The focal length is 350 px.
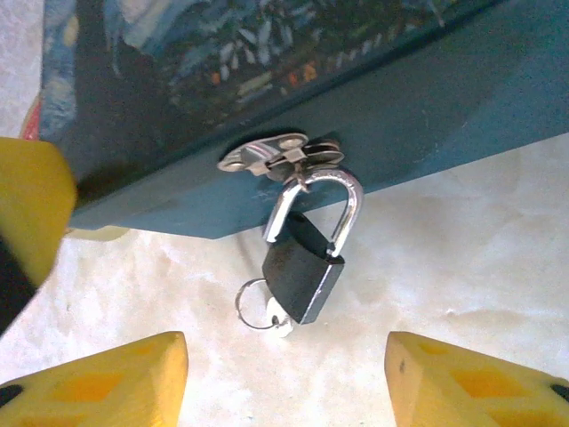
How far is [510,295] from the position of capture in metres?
0.103

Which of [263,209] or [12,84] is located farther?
[12,84]

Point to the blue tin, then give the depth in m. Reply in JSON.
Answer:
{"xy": [400, 80], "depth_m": 0.062}

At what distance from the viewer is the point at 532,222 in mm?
103

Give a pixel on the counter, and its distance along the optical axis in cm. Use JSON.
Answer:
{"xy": [471, 258], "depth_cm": 11.0}

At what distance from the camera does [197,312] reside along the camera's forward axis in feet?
0.558

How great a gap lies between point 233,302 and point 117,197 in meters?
0.083

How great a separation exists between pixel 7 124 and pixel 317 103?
41.0 cm

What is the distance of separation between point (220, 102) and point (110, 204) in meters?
0.045

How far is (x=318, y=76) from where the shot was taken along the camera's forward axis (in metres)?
0.062

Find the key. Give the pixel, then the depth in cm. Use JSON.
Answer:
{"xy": [278, 324], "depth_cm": 14.4}

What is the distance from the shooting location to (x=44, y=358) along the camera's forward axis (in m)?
0.242

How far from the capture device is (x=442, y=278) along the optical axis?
0.114 m

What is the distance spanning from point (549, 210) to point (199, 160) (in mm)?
100

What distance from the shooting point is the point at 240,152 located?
0.077 m

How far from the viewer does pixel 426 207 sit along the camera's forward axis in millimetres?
120

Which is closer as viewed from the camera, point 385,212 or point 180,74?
point 180,74

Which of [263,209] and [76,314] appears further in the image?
[76,314]

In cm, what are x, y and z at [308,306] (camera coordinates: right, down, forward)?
(0.8, 3.1, 12.0)

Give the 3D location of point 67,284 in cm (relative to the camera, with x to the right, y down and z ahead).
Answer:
(-15.1, 4.6, 24.0)
